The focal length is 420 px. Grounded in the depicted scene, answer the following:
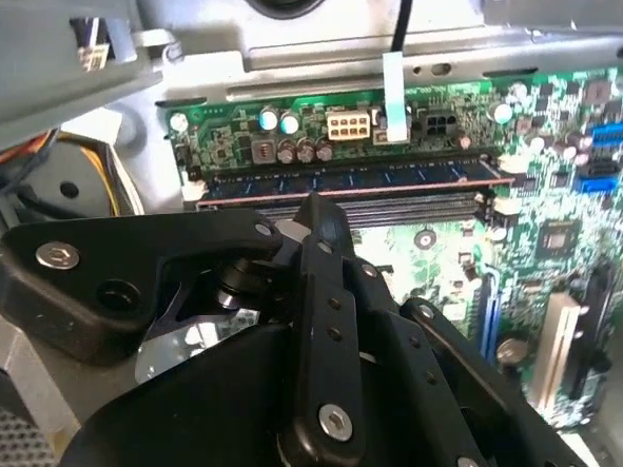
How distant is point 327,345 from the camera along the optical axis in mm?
77

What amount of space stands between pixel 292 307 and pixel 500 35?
0.554 feet

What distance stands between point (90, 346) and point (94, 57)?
0.117 metres

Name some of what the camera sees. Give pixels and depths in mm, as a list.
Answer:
- ram [339, 177]: 188 mm

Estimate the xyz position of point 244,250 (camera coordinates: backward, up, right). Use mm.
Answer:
(-103, -4, -17)

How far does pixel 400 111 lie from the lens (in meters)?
0.175

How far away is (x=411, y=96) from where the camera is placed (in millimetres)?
190

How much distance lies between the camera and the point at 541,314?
0.820 ft

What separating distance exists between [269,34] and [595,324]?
24.5cm

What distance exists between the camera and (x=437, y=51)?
0.194 m

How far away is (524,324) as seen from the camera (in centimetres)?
25.3

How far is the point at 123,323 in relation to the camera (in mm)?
64

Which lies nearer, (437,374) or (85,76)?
(437,374)

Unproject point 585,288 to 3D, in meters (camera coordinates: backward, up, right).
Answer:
(-0.241, -0.032, 0.158)

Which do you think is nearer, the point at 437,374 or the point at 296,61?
the point at 437,374

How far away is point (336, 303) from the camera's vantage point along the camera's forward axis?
0.303 feet

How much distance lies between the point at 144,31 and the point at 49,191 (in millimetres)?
101

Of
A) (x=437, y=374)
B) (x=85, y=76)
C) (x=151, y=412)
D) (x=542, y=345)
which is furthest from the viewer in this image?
(x=542, y=345)
